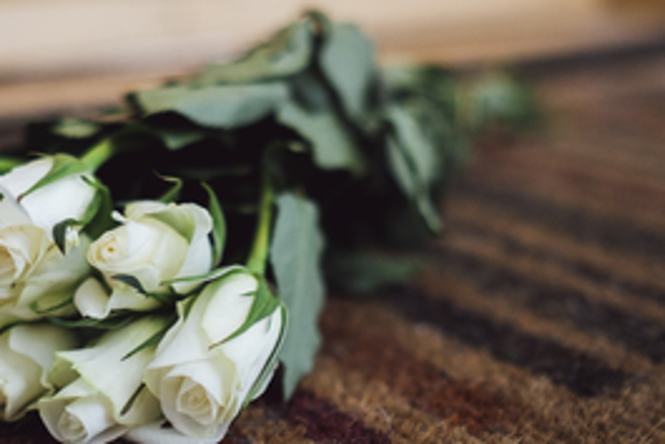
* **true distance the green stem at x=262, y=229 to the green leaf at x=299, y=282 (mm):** 28
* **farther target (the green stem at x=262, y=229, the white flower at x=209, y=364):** green stem
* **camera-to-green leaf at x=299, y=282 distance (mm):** 472
